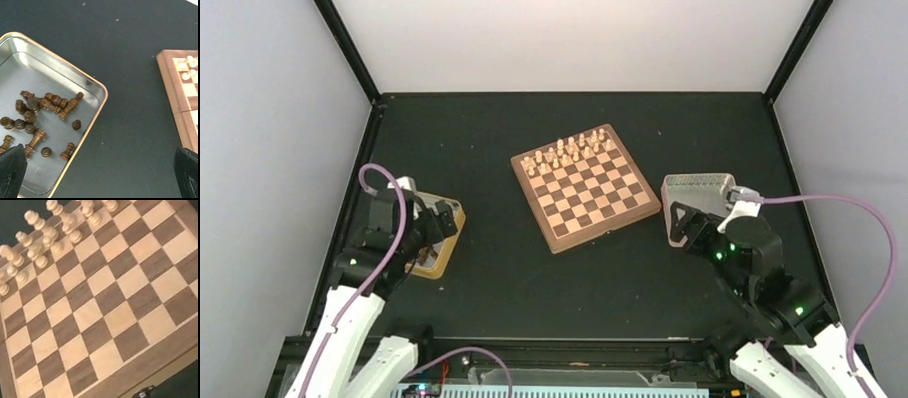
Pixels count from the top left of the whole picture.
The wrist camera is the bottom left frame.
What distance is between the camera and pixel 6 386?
449mm

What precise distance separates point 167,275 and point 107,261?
8.3 centimetres

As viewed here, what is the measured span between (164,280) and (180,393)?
109mm

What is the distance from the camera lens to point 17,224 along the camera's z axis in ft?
2.075

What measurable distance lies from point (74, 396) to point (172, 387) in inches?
3.77

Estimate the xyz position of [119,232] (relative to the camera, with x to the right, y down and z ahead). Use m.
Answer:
(0.024, -0.079, 0.457)

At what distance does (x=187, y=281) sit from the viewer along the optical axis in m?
0.376

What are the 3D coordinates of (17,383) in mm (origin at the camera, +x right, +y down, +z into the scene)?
(-89, 91, 441)

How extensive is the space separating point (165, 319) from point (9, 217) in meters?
0.389

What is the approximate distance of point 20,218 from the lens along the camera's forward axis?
637mm

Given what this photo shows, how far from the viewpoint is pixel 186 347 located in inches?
13.72

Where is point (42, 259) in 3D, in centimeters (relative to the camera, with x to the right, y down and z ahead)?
(-7.2, -5.1, 50.3)

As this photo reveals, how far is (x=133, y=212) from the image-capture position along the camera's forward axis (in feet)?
1.505

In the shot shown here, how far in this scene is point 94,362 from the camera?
0.396m

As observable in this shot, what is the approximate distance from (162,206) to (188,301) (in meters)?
0.129

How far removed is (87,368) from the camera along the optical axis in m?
0.397

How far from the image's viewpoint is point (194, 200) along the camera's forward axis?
449 mm
